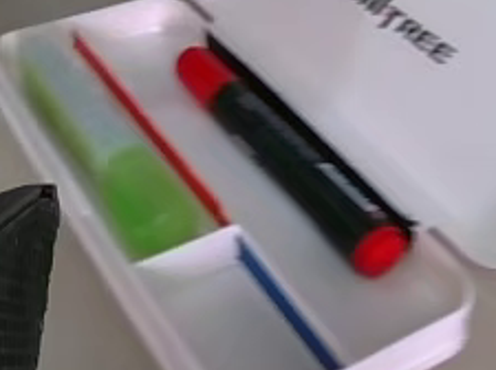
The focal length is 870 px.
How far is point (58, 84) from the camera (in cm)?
33.5
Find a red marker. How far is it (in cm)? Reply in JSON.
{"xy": [360, 230], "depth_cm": 27.6}
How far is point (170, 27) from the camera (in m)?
0.388
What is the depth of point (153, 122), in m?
0.341
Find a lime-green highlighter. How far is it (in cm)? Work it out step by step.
Location: (153, 214)
Endpoints: (78, 165), (133, 124)
Span in the image = sqrt((133 - 78)^2 + (165 - 124)^2) = 69 px
Real span: about 2.5 cm
Depth = focal length * real span / span in the image = 870 * 2.5 / 69 = 31.5 cm
